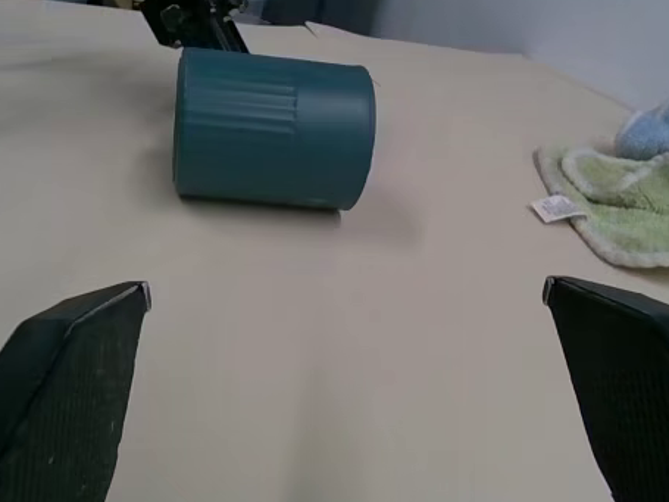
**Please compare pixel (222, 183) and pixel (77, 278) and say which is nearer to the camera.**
pixel (77, 278)

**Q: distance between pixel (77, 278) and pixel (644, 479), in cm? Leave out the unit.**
23.1

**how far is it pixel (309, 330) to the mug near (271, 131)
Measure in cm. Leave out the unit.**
10.0

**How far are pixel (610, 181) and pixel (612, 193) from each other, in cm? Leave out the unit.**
2.1

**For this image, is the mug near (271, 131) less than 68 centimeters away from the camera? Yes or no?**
Yes

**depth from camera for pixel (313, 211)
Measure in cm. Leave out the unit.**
33.6

